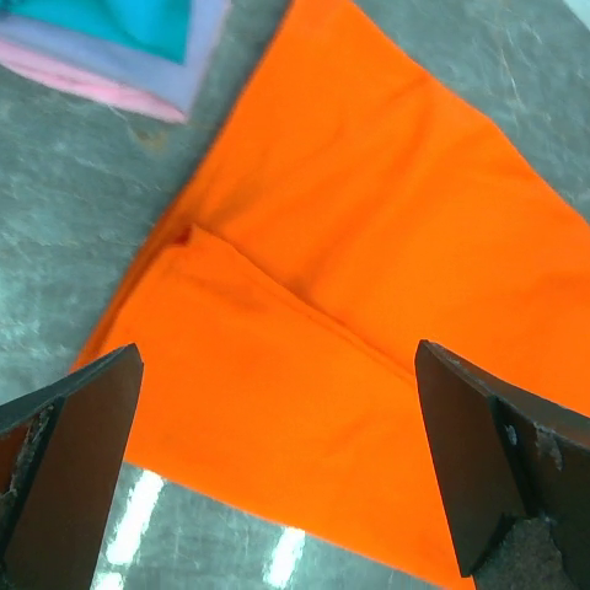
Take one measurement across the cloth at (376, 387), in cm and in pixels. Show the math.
Physical size ≈ 31.7 cm
Edges: (292, 525), (520, 156)
Size in the image = sqrt((520 - 292)^2 + (525 - 156)^2) = 434 px
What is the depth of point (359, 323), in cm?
32.4
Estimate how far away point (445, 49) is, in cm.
34.1
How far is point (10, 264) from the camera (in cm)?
24.2
